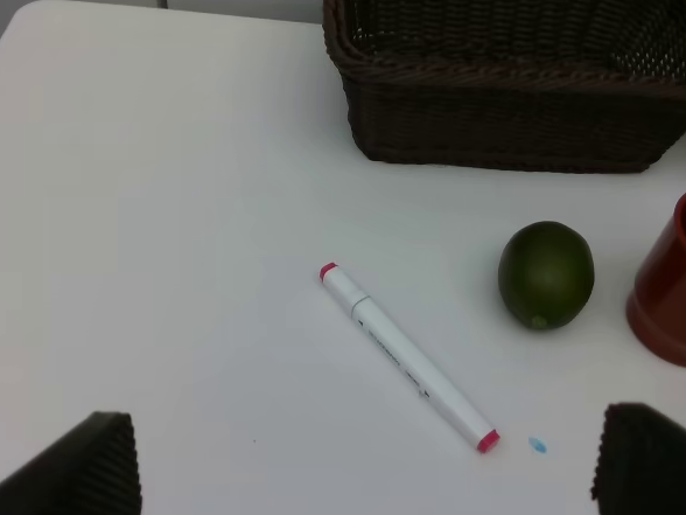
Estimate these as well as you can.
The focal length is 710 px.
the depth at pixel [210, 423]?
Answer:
Maybe 41.4 cm.
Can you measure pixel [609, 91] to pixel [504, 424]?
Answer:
That's roughly 22.3 cm.
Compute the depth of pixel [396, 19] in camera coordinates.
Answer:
Pixel [396, 19] sits about 64.4 cm away.
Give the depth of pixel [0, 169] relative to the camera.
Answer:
Approximately 51.4 cm.
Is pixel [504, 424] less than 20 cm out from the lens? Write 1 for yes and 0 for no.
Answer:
0
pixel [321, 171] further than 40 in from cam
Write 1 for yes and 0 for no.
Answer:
0
